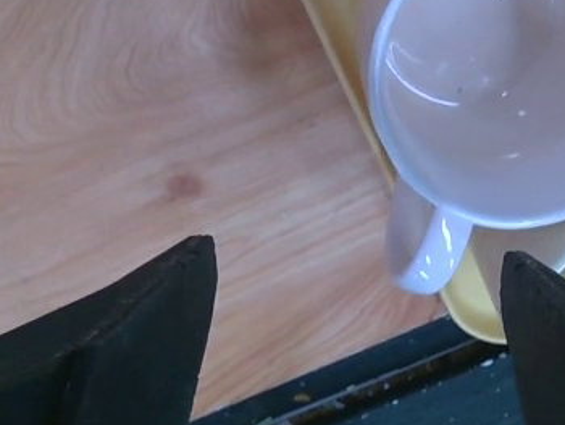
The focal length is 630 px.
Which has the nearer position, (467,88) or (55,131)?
(467,88)

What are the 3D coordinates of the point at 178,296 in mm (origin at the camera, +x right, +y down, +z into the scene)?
(-19, 16, 122)

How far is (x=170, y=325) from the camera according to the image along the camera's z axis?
11.7cm

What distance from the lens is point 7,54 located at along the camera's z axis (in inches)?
9.91

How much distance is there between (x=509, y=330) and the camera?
13.1 cm

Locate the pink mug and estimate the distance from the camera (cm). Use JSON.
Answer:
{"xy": [527, 58], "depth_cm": 23.4}

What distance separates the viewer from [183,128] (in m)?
0.263

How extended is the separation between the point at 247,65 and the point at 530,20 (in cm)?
11.1

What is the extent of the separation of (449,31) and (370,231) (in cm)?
9.5

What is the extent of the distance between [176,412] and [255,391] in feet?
0.694

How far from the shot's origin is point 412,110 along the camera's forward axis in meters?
0.235

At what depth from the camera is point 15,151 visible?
271mm

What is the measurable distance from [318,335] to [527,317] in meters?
0.198

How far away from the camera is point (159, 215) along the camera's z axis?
28.2cm

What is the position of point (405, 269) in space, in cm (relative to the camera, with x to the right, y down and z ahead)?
(4.0, 1.8, 20.2)

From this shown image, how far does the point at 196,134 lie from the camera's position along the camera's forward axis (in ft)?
0.864

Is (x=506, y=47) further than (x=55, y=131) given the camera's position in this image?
No

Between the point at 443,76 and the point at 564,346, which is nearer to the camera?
the point at 564,346
